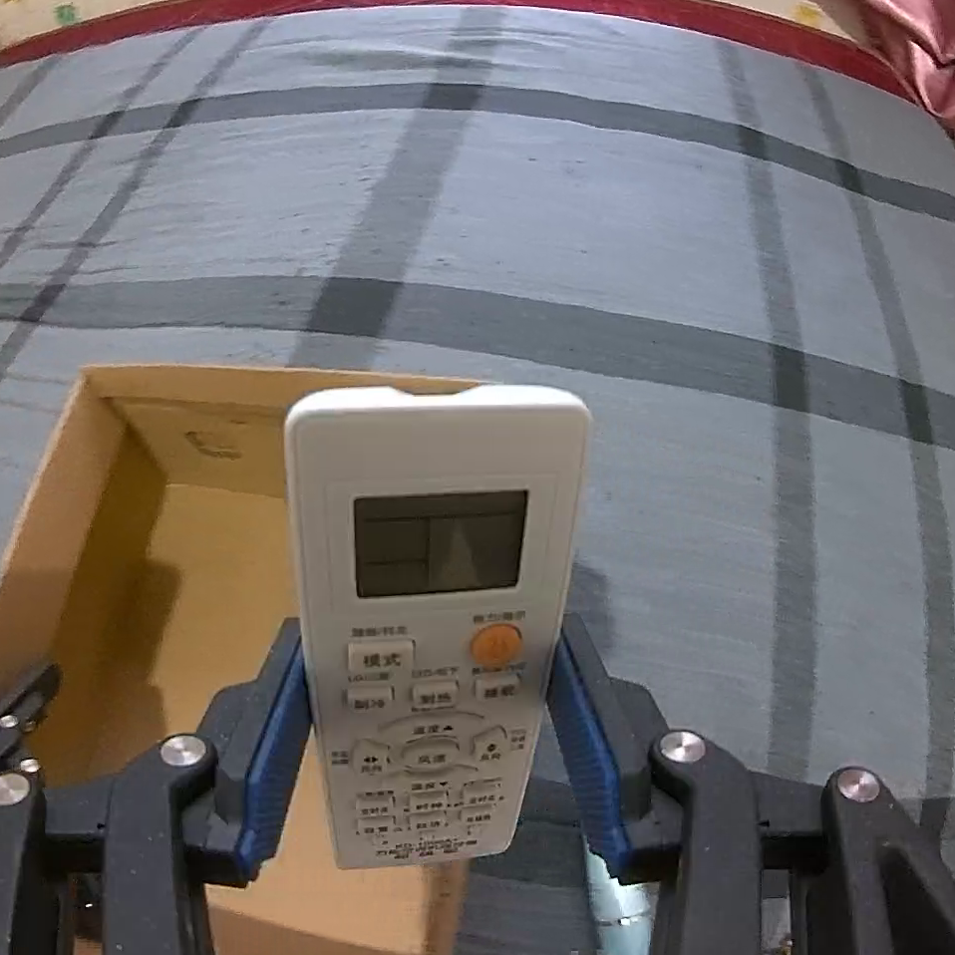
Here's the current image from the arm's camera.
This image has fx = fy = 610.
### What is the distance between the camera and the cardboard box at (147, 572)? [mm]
333 mm

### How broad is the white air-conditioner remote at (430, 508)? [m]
0.045 m

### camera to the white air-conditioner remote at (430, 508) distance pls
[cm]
9.5 cm

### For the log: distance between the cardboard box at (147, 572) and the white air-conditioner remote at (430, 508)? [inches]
11.7 in

